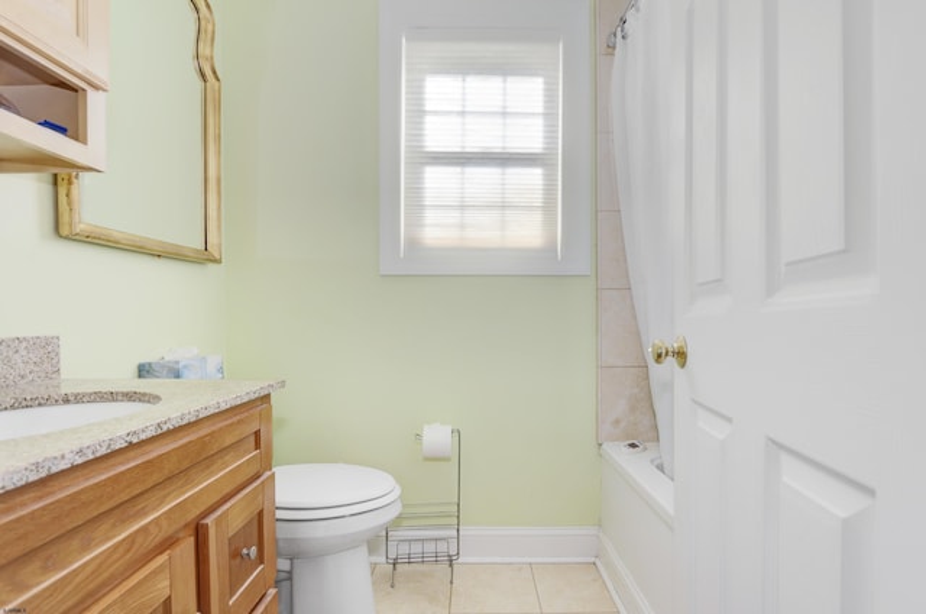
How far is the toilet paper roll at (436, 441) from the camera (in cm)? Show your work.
Edge pixels: (436, 423), (436, 459)
Real span ≈ 13.5 cm
Apparent span = 459 − 423 = 36 px
Focal length ≈ 500 px
Depth = focal length × real span ÷ apparent span = 500 × 13.5 ÷ 36 = 187.5 cm
